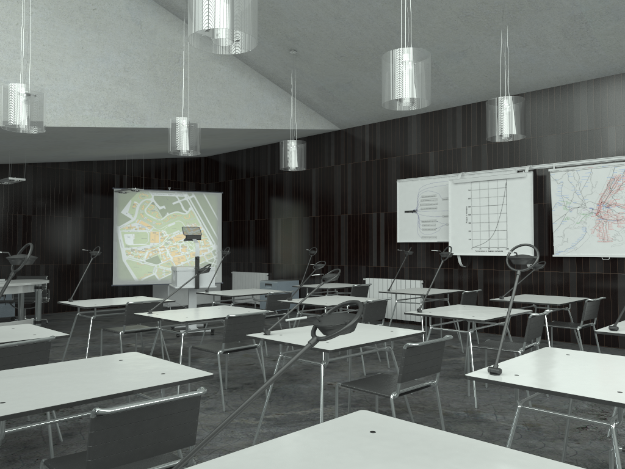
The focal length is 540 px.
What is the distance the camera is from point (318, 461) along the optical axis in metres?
1.34

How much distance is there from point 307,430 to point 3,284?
621 cm

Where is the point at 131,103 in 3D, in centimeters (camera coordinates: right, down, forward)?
(-222, -161, 664)

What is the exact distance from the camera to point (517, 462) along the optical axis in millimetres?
1331

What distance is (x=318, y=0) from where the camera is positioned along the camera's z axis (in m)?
6.31

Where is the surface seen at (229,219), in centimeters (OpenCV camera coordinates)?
(-178, -32, 1157)

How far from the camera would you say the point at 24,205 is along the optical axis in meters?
9.44

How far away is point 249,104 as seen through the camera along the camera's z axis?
7994 millimetres

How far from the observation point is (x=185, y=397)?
5.86 ft

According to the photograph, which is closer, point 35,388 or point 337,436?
point 337,436

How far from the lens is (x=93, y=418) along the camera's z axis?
64.6 inches

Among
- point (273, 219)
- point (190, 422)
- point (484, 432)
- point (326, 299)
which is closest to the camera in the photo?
point (190, 422)

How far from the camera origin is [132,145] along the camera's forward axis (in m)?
8.55

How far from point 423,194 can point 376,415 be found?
22.2ft

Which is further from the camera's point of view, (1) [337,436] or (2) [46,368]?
(2) [46,368]

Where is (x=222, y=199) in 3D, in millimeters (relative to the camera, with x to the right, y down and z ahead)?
(-1956, -749, 11760)

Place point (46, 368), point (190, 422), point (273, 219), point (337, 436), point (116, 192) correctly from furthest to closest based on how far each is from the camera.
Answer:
point (273, 219) → point (116, 192) → point (46, 368) → point (190, 422) → point (337, 436)

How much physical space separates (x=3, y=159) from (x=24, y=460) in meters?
6.94

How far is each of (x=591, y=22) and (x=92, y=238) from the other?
28.8ft

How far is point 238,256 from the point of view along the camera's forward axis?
37.1 ft

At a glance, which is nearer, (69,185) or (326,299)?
(326,299)

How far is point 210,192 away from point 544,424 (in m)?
8.11

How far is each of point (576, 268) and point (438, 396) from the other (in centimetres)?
445
